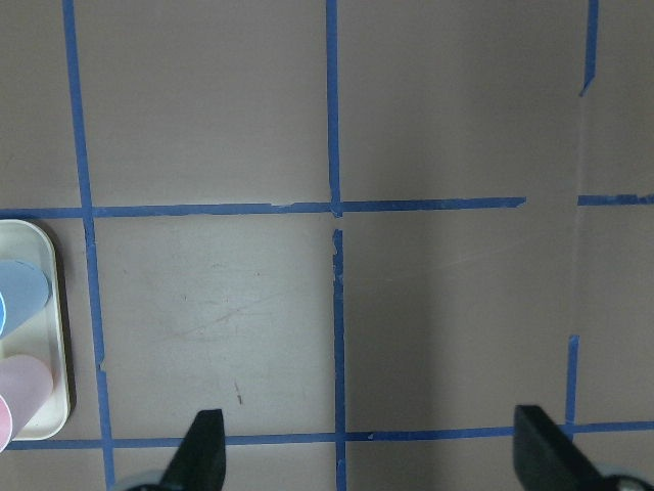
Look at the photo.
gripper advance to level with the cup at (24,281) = 27 cm
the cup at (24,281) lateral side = left
